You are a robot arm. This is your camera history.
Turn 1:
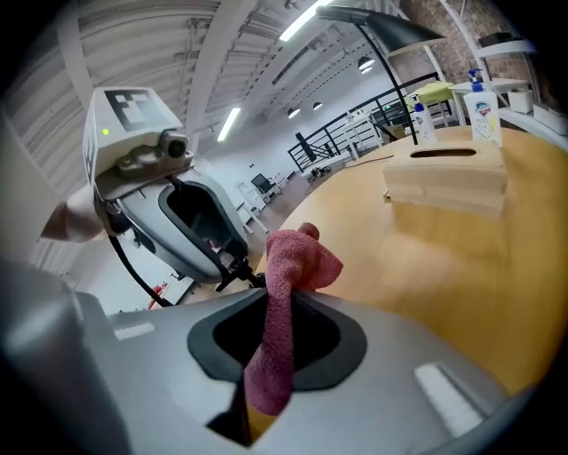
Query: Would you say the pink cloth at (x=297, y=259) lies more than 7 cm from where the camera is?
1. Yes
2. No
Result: 1. Yes
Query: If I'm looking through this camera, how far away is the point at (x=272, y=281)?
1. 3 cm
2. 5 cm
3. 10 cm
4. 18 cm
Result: 3. 10 cm
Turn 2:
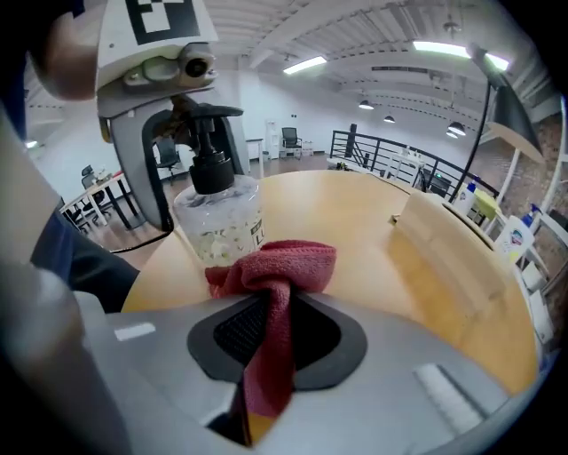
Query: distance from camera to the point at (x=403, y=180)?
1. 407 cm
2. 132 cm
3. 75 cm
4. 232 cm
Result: 4. 232 cm
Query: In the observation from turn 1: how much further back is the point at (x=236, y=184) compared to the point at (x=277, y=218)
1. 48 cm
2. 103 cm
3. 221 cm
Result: 2. 103 cm
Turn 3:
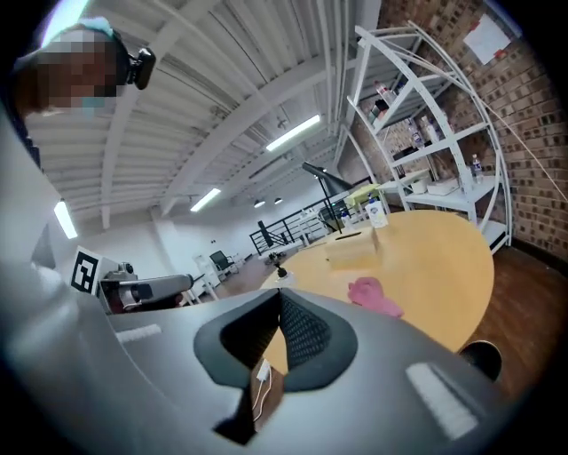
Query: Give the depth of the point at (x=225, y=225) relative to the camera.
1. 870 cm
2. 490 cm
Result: 2. 490 cm
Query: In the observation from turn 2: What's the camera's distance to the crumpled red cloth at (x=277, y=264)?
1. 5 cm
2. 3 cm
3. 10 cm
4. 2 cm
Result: 3. 10 cm
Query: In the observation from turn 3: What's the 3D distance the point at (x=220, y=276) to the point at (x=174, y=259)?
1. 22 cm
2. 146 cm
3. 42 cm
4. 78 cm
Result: 2. 146 cm
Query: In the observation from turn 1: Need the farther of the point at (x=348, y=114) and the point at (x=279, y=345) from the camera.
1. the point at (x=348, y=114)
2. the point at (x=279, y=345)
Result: 1. the point at (x=348, y=114)
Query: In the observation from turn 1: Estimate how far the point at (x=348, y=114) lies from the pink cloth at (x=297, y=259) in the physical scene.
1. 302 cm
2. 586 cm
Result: 1. 302 cm
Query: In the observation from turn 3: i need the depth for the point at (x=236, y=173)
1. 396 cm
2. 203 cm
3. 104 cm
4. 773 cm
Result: 1. 396 cm
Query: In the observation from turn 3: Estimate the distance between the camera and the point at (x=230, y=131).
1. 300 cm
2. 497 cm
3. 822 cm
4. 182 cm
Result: 4. 182 cm
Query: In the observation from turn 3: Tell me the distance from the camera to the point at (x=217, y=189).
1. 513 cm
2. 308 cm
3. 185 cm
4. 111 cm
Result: 2. 308 cm
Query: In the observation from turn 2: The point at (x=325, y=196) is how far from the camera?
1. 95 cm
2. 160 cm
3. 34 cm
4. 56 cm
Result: 3. 34 cm
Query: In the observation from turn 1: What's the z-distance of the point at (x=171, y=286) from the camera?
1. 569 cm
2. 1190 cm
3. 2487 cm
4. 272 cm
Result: 4. 272 cm
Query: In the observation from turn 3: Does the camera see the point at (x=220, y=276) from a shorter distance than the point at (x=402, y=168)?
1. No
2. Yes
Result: 1. No
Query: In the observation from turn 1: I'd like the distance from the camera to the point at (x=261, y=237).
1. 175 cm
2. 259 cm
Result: 2. 259 cm
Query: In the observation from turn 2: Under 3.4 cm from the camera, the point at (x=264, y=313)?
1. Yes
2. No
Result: 2. No
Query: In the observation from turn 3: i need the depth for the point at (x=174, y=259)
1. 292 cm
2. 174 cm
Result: 1. 292 cm
